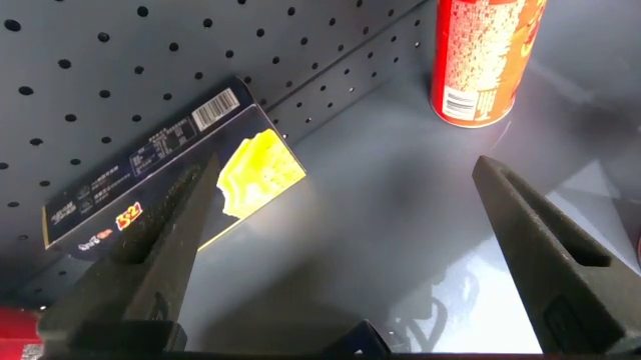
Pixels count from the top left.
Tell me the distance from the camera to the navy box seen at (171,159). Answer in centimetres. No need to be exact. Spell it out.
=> twenty centimetres
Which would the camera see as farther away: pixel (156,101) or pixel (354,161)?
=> pixel (354,161)
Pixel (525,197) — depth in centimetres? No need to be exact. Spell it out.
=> ten centimetres
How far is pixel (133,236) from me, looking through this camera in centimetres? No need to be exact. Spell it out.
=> nine centimetres
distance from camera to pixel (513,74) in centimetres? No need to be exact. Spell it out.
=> twenty-one centimetres
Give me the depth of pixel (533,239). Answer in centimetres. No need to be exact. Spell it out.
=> nine centimetres
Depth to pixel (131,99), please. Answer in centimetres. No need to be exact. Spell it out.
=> twenty centimetres
